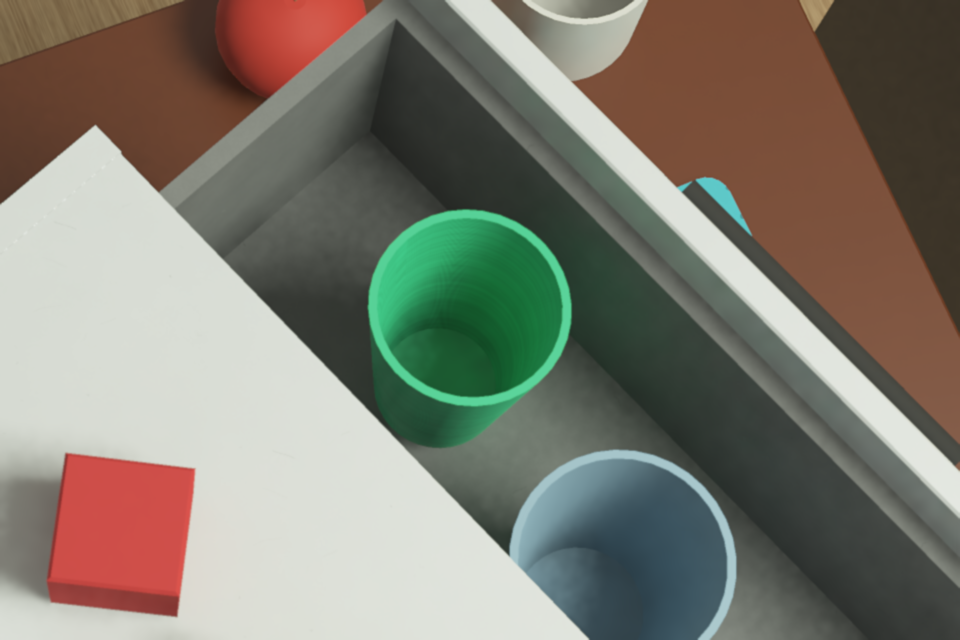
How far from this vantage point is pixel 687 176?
148.1 cm

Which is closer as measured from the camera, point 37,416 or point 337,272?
point 37,416

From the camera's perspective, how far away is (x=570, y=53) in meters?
1.447

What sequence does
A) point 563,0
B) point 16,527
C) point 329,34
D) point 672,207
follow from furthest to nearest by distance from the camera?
point 563,0, point 329,34, point 672,207, point 16,527

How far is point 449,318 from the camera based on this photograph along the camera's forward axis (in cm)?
106.2

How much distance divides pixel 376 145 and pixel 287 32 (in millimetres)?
321

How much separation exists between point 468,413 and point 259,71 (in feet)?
1.583

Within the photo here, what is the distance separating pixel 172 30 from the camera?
1.469 meters

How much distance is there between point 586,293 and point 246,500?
0.202 m

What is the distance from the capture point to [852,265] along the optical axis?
1478 mm

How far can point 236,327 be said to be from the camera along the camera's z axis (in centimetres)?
89.7

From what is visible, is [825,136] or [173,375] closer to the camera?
[173,375]

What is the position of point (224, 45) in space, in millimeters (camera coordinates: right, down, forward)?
(-134, -144, 1420)

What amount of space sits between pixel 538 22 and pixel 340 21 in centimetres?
10.3

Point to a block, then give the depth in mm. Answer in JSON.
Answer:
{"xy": [120, 535], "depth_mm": 833}

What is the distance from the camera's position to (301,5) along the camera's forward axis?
1402mm

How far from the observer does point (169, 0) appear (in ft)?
7.815

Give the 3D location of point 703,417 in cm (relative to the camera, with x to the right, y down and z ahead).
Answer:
(8.5, 3.7, 102.8)
